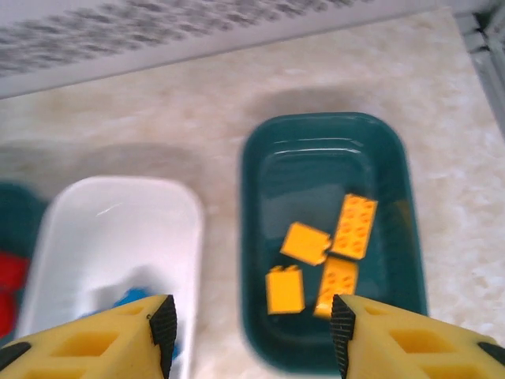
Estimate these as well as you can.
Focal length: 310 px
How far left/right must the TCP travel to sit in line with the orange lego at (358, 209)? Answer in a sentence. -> With respect to the gripper tips, the lateral displacement of the orange lego at (358, 209) is 11.5 cm right.
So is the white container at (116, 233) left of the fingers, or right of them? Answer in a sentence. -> The white container at (116, 233) is positioned to the gripper's left.
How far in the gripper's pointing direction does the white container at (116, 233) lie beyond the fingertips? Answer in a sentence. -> Depth-wise, along the approach, the white container at (116, 233) lies in front of the fingers by 24.4 cm.
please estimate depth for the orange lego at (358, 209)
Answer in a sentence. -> From where the picture was taken, the orange lego at (358, 209) is about 33.5 cm away.
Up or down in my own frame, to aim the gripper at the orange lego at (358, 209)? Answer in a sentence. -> In gripper coordinates, the vertical direction toward the orange lego at (358, 209) is down.
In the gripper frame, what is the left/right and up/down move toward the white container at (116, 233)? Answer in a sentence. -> Aligning the claw with the white container at (116, 233) in the gripper's own frame takes 16.3 cm left and 13.2 cm down.
